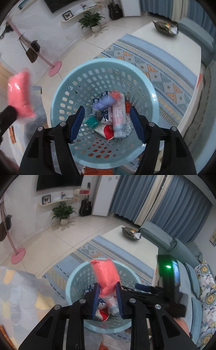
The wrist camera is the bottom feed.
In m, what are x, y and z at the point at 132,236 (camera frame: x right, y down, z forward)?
(0.286, -0.300, 0.916)

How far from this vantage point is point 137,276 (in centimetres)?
31.4

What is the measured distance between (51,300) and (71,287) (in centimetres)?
10.0

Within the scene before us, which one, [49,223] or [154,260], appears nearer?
[154,260]

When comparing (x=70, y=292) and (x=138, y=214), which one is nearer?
(x=70, y=292)

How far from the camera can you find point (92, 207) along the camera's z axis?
6.610ft

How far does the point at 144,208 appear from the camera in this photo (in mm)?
1795

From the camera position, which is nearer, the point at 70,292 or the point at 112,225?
the point at 70,292

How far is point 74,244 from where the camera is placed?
1.247 m

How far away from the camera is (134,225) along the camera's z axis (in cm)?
244.6

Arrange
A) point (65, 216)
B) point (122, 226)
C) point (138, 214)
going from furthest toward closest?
point (138, 214), point (65, 216), point (122, 226)

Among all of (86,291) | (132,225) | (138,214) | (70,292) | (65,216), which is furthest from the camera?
(132,225)

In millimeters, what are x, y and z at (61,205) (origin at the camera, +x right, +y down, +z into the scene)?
(-968, -1210, 1252)

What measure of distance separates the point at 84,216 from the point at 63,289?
2203mm

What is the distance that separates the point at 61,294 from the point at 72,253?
33.0cm

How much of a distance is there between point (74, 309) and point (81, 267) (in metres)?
0.223

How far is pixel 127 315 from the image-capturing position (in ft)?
0.205

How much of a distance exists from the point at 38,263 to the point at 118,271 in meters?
1.109

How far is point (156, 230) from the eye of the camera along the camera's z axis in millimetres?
1524

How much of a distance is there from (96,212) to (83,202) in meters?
0.488

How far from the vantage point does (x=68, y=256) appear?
23.34 inches

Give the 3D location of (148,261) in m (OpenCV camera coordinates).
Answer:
(0.414, -0.015, 0.803)

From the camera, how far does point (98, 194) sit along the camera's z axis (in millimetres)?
1650
